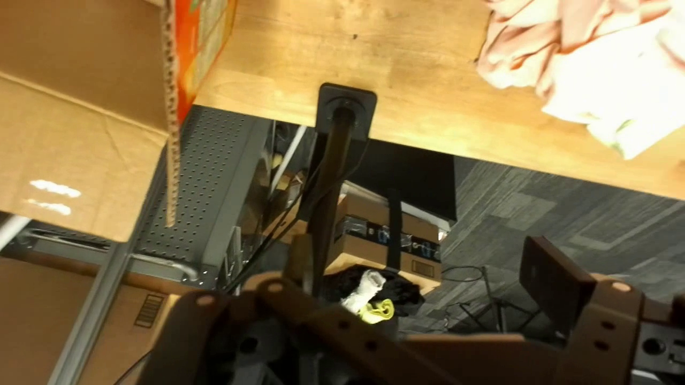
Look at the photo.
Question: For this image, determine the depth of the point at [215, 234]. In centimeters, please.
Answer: 109.2 cm

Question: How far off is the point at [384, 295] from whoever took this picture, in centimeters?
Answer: 122.2 cm

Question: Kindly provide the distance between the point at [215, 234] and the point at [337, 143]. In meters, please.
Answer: 0.727 m

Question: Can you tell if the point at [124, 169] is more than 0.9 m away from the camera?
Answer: no

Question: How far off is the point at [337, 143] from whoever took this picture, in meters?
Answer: 0.479 m

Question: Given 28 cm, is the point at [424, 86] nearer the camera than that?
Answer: no

